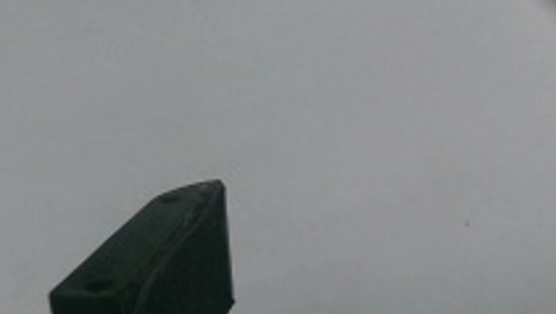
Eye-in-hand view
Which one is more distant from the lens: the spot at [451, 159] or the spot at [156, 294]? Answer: The spot at [451, 159].
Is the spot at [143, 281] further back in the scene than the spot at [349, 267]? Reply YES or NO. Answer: NO.
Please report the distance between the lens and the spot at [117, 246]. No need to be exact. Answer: 3 in.
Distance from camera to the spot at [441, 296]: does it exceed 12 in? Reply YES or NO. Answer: NO.
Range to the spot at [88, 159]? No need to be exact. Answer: 9 in.
